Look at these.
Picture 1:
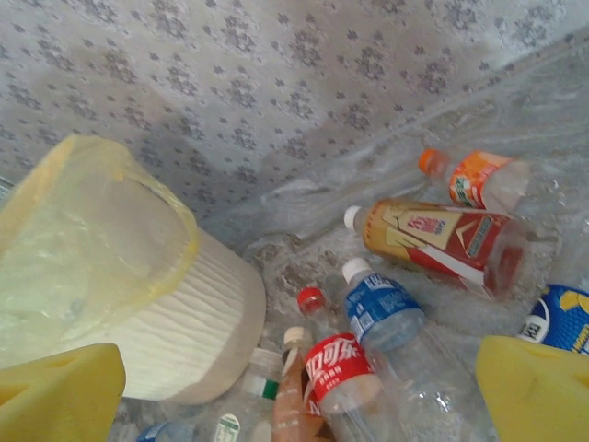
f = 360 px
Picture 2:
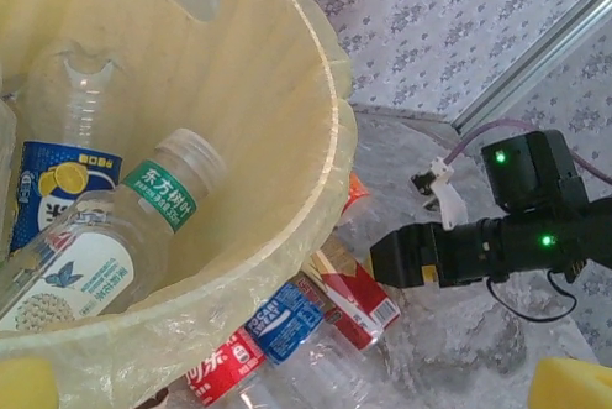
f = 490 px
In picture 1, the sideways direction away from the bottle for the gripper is left.
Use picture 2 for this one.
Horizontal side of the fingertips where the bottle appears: left
